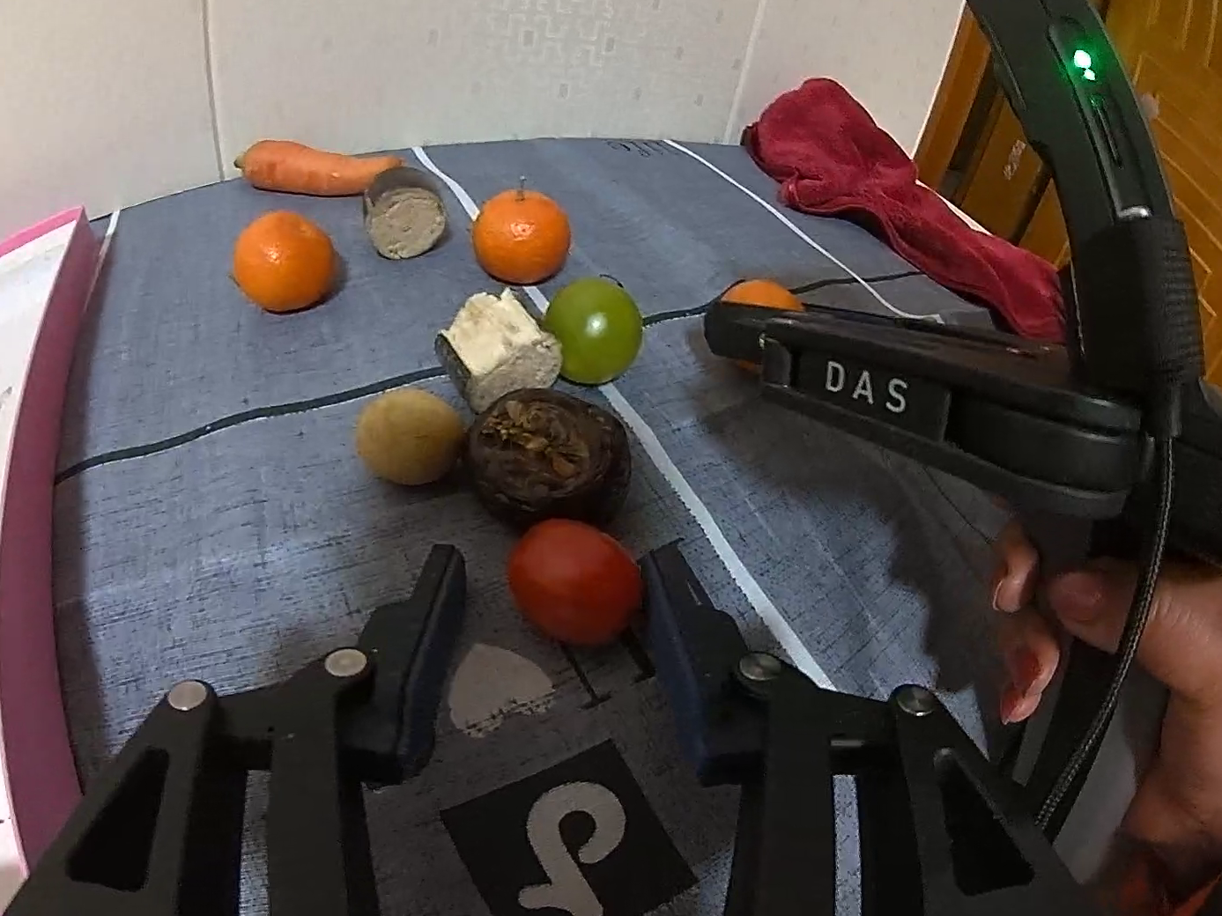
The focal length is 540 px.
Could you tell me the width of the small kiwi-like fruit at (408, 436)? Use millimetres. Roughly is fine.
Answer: 30 mm.
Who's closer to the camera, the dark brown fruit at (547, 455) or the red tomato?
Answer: The red tomato.
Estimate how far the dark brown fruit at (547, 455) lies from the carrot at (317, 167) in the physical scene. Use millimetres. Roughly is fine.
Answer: 218 mm.
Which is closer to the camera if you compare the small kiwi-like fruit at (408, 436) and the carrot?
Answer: The small kiwi-like fruit.
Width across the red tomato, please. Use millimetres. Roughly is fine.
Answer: 31 mm.
